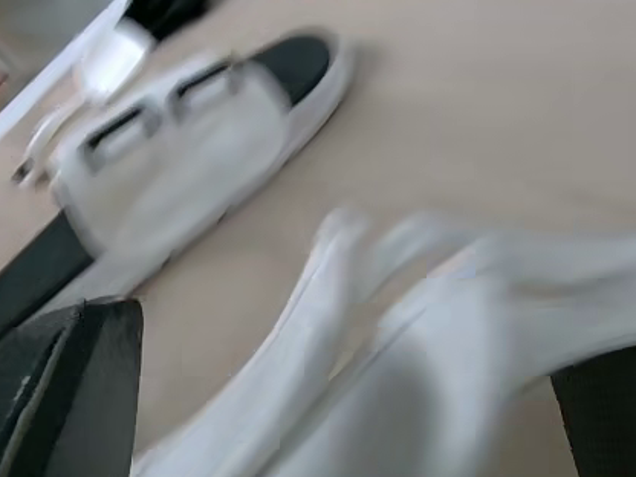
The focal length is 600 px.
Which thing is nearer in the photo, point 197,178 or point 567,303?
point 567,303

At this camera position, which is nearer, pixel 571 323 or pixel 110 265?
pixel 571 323

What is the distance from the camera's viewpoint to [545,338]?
0.266 feet

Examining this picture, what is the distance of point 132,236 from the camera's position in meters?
0.273

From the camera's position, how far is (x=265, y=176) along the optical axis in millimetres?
294

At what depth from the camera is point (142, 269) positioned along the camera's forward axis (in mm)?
284

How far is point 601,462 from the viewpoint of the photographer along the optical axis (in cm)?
8.0

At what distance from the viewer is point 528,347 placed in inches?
3.21

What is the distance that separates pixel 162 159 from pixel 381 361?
0.199 metres

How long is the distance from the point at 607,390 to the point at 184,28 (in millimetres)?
574

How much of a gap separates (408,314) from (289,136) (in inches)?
8.57

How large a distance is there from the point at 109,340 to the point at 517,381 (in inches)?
2.20

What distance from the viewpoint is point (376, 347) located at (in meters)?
0.093

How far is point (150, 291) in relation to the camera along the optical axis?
29.0 cm

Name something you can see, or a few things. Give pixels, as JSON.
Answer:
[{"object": "white strap", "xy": [401, 390]}]

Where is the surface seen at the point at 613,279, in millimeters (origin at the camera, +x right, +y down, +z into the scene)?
(39, 5, 82)

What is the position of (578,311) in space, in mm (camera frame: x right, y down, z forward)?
(34, 10, 81)
